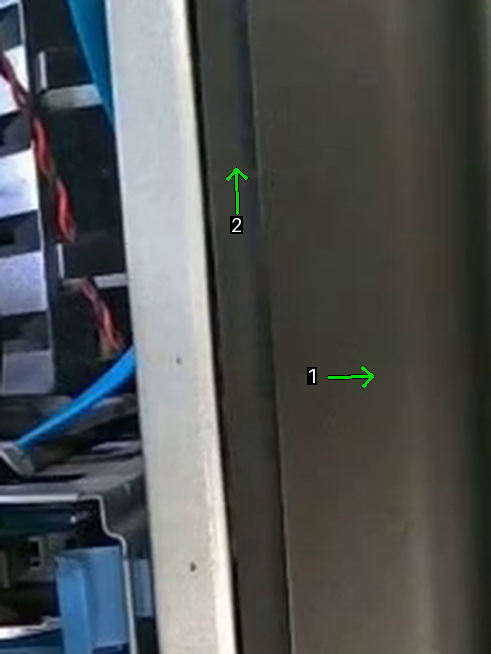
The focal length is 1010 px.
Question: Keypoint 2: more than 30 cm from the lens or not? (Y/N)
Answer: N

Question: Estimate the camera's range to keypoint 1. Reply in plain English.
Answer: The depth of keypoint 1 is 13.2 cm.

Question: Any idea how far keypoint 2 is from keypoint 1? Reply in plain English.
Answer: The Euclidean distance from keypoint 2 to keypoint 1 measures 3.2 cm.

